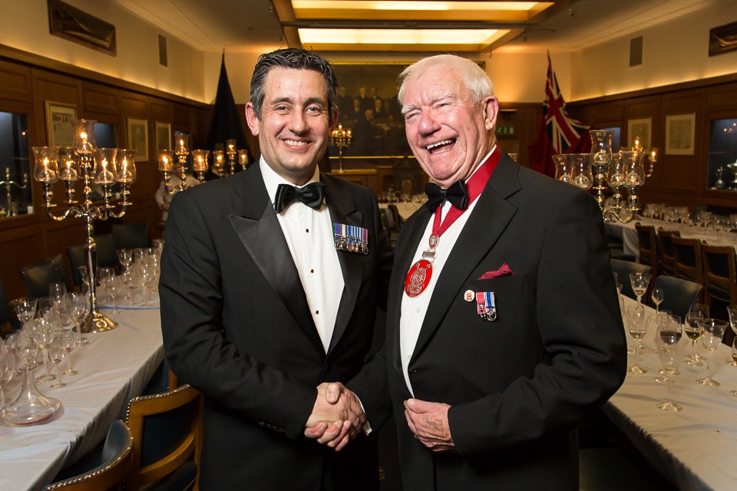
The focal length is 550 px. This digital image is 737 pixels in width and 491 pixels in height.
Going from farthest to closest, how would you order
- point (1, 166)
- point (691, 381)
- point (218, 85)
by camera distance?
point (218, 85), point (1, 166), point (691, 381)

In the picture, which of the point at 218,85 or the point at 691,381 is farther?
the point at 218,85

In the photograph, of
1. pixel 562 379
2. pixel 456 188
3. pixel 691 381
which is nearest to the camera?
pixel 562 379

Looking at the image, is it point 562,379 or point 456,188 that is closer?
point 562,379

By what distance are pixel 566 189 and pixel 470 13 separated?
996 cm

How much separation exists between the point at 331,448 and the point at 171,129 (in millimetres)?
11285

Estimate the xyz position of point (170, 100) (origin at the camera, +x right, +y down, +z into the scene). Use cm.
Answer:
(-420, -307, 1170)

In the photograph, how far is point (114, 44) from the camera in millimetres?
9109

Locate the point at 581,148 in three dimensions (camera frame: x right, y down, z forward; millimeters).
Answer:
(4504, -2053, 11648)

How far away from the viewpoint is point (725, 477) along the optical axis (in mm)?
1596

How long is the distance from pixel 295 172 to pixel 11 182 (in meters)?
6.17

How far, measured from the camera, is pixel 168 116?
38.1 ft

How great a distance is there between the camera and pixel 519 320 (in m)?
1.44

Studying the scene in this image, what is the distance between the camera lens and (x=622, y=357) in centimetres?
134

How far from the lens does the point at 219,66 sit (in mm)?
14102

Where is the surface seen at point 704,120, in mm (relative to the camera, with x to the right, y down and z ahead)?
(6125, -2289, 10047)

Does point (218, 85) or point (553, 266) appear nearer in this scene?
point (553, 266)

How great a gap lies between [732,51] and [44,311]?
35.3ft

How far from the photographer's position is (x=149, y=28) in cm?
1049

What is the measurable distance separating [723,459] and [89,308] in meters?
3.42

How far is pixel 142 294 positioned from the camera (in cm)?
436

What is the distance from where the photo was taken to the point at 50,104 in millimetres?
7266

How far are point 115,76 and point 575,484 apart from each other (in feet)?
32.1
